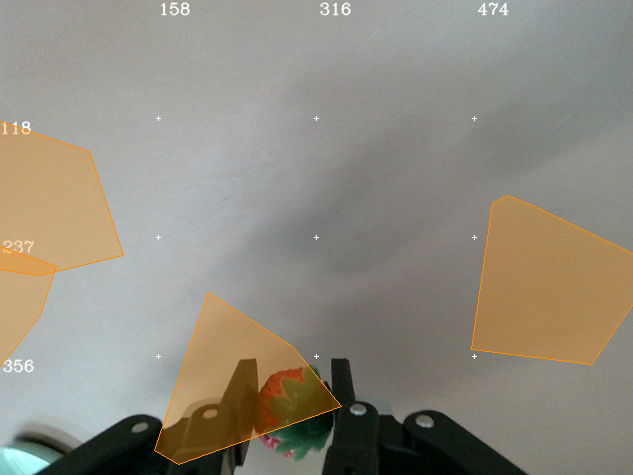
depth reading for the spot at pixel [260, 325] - 0.36m
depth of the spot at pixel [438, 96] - 0.24m
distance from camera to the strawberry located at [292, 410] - 0.14m
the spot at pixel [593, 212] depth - 0.25m
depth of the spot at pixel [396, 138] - 0.26m
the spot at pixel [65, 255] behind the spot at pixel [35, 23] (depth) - 0.11m
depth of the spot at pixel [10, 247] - 0.40m
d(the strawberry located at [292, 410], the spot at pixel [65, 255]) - 0.35m
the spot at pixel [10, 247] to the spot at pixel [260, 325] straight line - 0.28m
